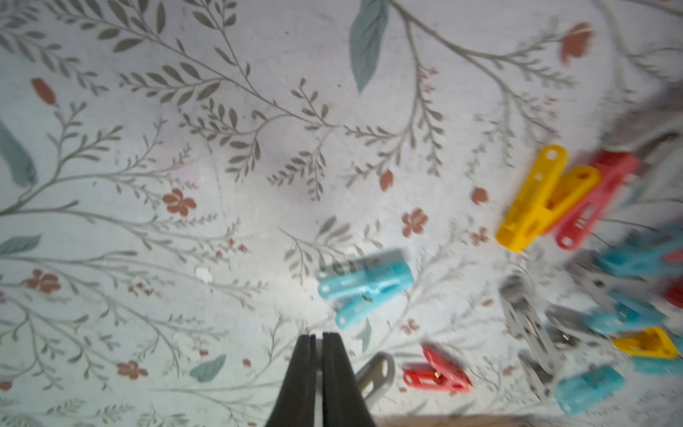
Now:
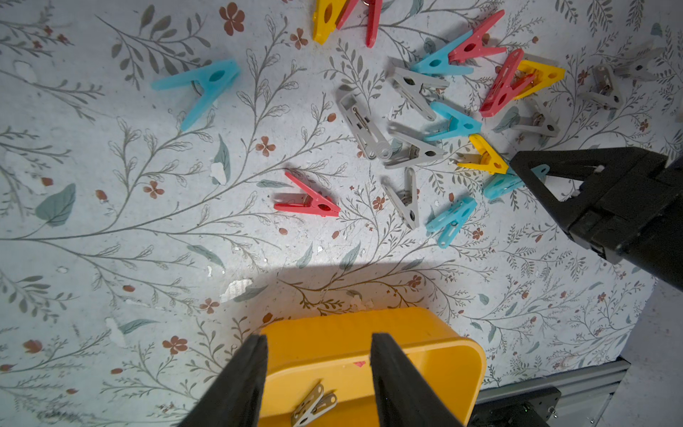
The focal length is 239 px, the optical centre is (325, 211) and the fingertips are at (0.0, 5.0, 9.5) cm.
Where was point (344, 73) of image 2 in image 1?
[518, 264]
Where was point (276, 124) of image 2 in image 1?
[426, 309]
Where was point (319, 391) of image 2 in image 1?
out of view
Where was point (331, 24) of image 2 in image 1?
[533, 235]
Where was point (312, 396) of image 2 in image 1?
out of view
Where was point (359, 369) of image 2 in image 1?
out of view
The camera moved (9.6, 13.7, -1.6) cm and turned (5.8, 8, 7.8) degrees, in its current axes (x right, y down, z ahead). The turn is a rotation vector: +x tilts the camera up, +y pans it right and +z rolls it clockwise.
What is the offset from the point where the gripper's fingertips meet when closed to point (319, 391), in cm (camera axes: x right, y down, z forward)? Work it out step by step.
Same point in image 1: out of view, so can't triangulate
Depth by eye ≈ 25.7 cm
Right of the camera ≈ -0.5 cm
Down from the camera ≈ 18.1 cm
Offset = (right, down, depth) - fingertips = (-0.5, 18.1, 25.7) - (0.0, 5.0, 9.5) = (-0.5, 13.1, 16.2) cm
If I closed now, would that point be between the fingertips? no
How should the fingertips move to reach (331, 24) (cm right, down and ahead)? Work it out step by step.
Same point in image 1: (533, 235)
Lens distortion: small
Without the rotation = (533, 235) rotated by (-5.8, -8, -7.8) degrees = (485, 232)
Disparity in y = 232 - 24 = 208 px
Pixels from centre = 232 - 211 = 21 px
Depth = (focal length × move down - pixels from centre × move ahead) / disparity = (239 × 13.7 - 21 × (-1.6)) / 208 = (3274.3 - (-33.6)) / 208 = 3307.9 / 208 = 15.9 cm
Right of the camera ≈ 0.5 cm
Down from the camera ≈ -11.7 cm
Offset = (right, down, depth) - fingertips = (0.5, -11.7, 15.9) - (0.0, 5.0, 9.5) = (0.5, -16.7, 6.4) cm
If I closed now, would that point be between the fingertips? no
